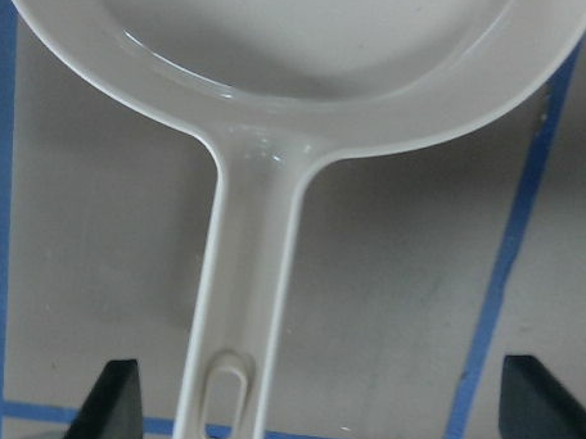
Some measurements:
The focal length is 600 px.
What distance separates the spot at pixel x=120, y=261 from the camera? around 28.1 cm
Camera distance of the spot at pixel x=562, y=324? around 30.5 cm
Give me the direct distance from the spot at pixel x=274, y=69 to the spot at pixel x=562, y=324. around 19.1 cm
